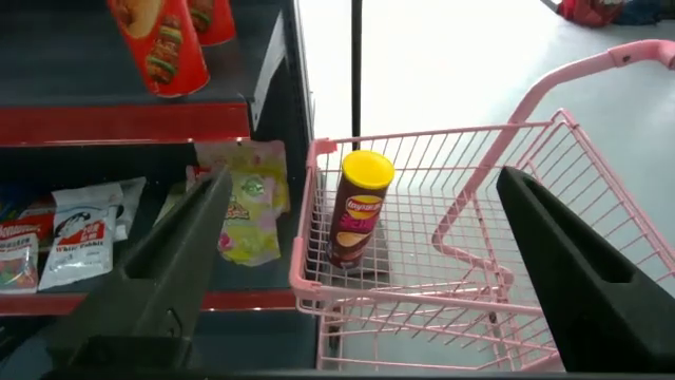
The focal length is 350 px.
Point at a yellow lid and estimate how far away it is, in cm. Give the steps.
Position in the image: (366, 165)
Endpoints: (343, 164), (394, 175)
Size in pixels = sqrt((394 - 343)**2 + (175 - 164)**2) = 52 px
True size ~ 6.8 cm
Distance = focal length * true size / size in pixels = 350 * 6.8 / 52 = 45.8 cm
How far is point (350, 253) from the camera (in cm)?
55.2
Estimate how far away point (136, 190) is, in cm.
83.1
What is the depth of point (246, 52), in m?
0.433
